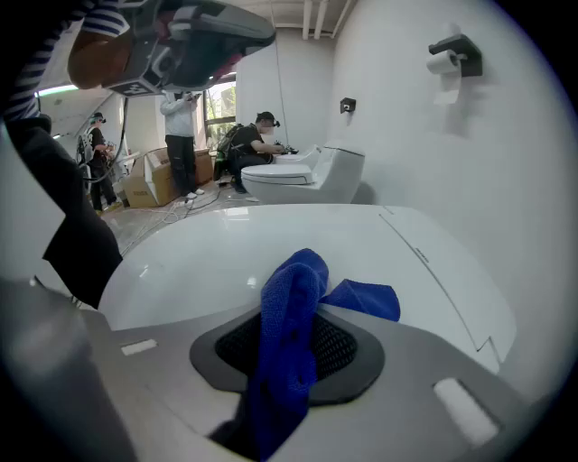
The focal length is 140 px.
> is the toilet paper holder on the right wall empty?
no, there's a roll on it
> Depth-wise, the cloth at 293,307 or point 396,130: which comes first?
the cloth at 293,307
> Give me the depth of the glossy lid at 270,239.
21.0 cm
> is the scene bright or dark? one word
bright
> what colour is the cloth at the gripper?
dark blue
